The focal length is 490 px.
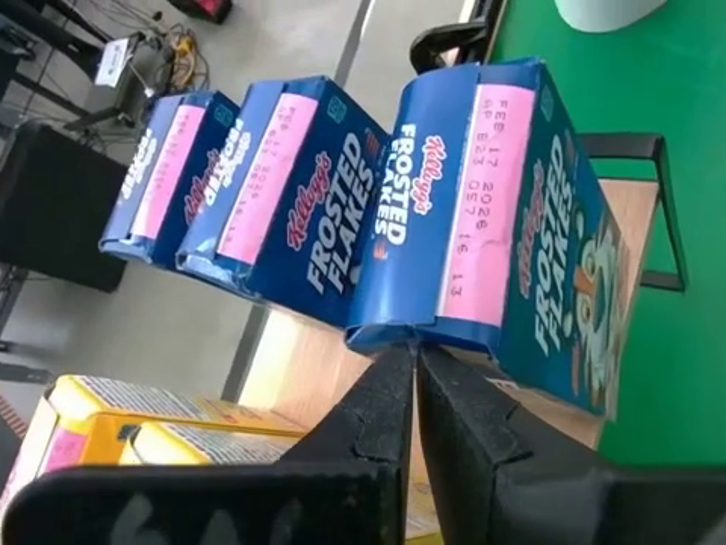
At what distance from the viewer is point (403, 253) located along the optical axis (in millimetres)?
109

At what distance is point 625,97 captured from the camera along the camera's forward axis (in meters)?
0.374

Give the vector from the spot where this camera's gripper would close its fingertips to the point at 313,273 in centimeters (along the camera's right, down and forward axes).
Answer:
(-2.8, -2.0, 5.5)

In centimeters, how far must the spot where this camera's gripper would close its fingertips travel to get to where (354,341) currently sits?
1.6

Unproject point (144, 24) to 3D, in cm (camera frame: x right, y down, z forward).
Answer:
(-133.6, -151.1, 300.1)

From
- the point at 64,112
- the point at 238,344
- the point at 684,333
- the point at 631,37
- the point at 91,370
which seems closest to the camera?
the point at 684,333

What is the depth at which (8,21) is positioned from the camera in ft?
10.093

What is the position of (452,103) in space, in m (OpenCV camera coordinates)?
(0.021, -0.040, 0.117)

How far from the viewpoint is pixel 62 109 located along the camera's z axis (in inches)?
123.60

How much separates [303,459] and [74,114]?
361.2 centimetres

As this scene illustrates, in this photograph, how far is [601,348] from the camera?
17.2 centimetres

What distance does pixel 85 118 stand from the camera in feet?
9.622

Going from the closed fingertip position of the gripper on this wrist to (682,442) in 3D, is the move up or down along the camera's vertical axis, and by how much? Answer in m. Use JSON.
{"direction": "down", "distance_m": 0.082}

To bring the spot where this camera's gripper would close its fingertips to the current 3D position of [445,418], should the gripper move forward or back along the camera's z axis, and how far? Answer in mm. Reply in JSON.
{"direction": "back", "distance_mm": 31}

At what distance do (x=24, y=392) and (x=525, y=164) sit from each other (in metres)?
3.229

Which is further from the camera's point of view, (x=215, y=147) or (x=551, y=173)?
(x=215, y=147)

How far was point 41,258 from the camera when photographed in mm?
2106

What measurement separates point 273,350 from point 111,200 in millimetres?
2311

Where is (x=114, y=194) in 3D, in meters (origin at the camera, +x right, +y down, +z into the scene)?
(-1.162, -0.363, 2.293)

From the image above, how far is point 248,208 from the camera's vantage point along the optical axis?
14.9cm

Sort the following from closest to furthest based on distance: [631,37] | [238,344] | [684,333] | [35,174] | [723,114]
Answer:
[684,333]
[723,114]
[631,37]
[238,344]
[35,174]

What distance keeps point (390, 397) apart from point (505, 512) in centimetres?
2.7

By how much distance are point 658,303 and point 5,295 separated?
306.6 cm

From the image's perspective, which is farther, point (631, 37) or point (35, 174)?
point (35, 174)

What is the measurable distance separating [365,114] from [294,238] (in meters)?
0.050

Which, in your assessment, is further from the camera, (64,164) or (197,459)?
(64,164)

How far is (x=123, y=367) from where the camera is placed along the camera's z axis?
7.103ft
